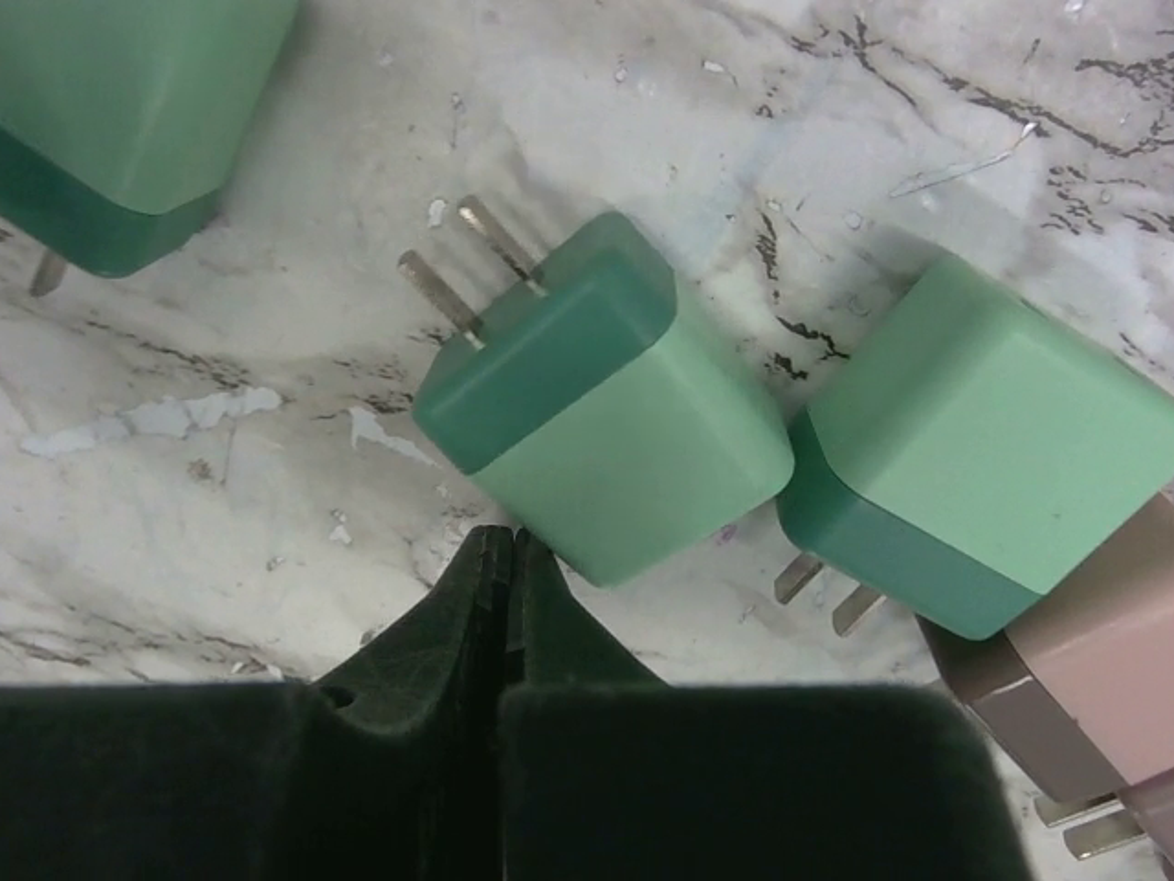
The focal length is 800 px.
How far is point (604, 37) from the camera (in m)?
0.112
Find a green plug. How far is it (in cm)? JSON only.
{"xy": [987, 441], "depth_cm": 10.8}
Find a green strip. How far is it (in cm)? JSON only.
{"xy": [112, 239], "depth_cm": 10.9}
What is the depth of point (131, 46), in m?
0.095
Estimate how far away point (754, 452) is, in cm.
11.5
